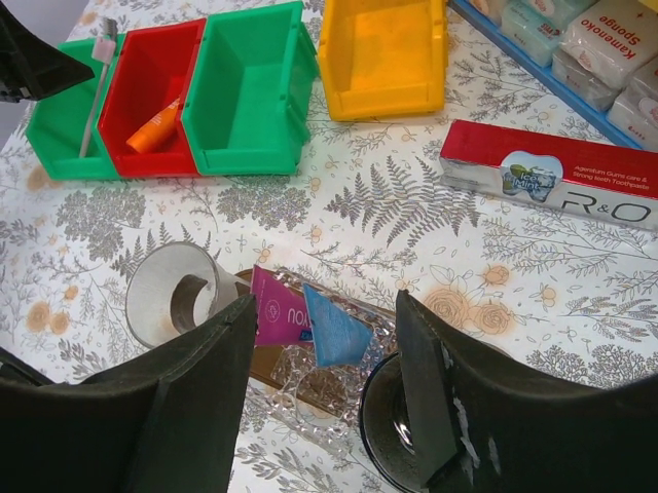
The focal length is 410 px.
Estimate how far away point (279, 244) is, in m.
0.441
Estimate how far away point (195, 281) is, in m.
0.359
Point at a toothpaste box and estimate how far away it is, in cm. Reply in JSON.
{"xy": [590, 180], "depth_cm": 31.8}
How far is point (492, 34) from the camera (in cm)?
42.5
